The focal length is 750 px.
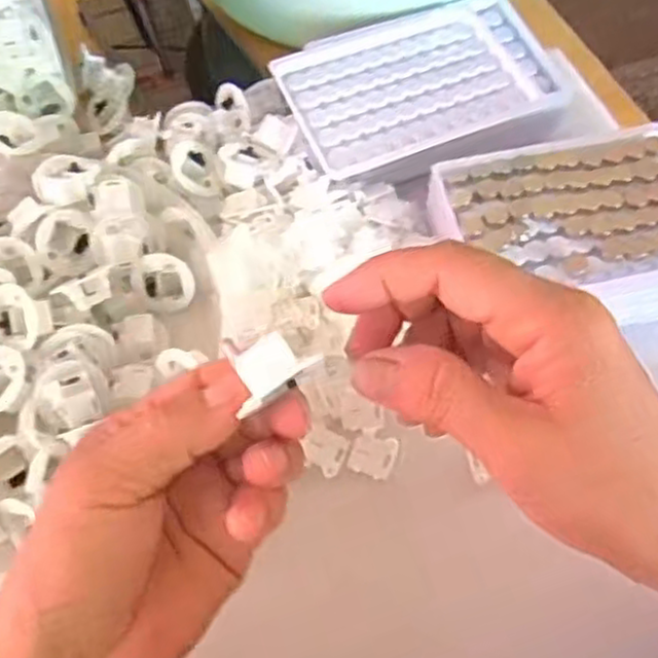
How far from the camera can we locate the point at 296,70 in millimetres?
431

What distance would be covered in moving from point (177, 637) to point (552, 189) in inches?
10.68

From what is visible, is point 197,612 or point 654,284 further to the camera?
point 654,284

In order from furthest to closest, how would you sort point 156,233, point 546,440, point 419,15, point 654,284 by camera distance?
point 419,15 > point 156,233 > point 654,284 > point 546,440

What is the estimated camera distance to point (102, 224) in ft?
1.261

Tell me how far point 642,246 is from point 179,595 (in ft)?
0.857

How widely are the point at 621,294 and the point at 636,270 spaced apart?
1.3 cm

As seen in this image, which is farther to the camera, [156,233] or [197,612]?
[156,233]

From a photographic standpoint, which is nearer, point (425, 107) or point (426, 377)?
point (426, 377)

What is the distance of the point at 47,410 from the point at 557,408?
23.7 cm

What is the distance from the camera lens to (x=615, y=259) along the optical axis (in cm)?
35.3

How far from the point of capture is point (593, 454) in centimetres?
21.0

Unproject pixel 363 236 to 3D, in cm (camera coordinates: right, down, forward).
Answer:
(1.8, -4.8, 38.8)

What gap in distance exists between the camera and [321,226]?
0.389 metres

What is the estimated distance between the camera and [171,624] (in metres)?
0.244

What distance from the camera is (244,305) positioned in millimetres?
365

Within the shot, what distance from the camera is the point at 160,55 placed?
582 millimetres

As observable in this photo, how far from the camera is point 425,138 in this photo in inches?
15.91

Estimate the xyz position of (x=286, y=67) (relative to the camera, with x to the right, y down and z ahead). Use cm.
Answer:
(-2.5, -15.1, 43.2)

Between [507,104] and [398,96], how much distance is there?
6.1cm

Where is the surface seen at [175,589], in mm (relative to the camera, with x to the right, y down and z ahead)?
(-51, 86, 248)

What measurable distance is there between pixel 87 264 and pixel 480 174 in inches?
8.18

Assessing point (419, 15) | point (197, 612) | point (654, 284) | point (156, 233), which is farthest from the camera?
point (419, 15)
